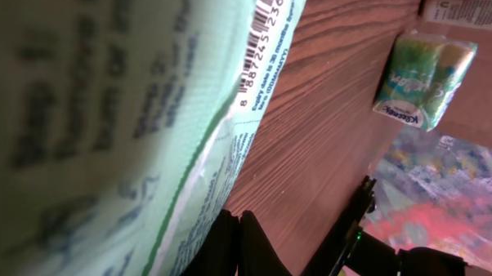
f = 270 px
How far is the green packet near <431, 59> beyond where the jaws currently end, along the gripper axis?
0.134 m
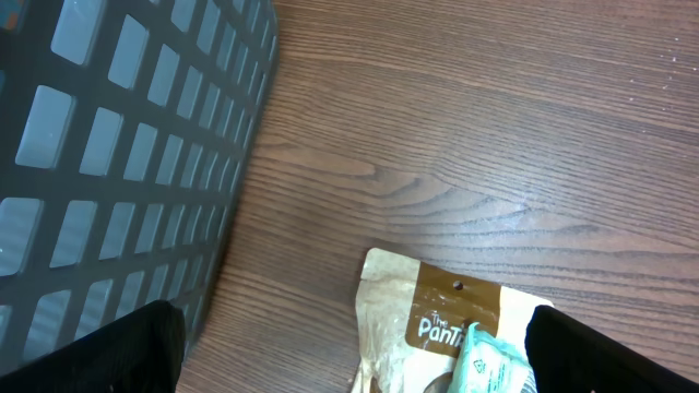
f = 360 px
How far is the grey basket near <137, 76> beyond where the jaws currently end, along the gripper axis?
0.079 m
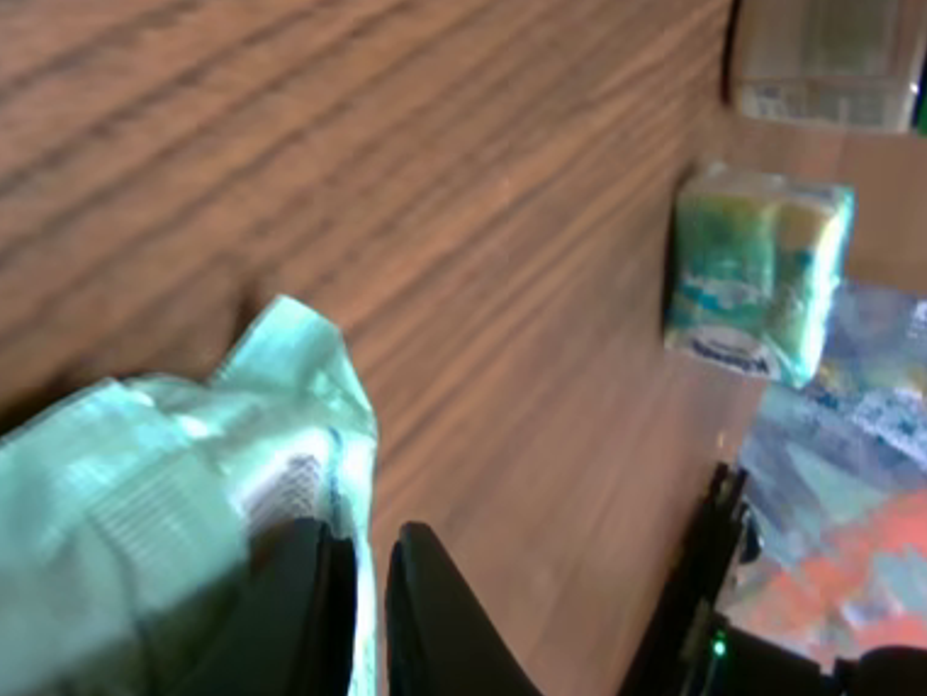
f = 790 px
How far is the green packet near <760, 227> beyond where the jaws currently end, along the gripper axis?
0.169 m
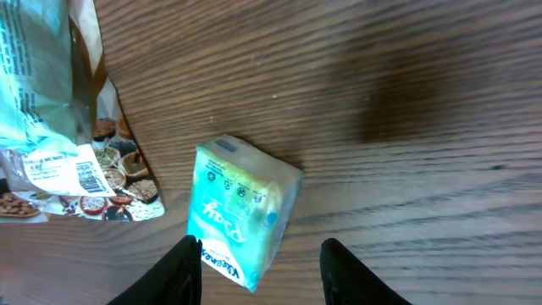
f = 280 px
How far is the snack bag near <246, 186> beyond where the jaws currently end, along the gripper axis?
0.036 m
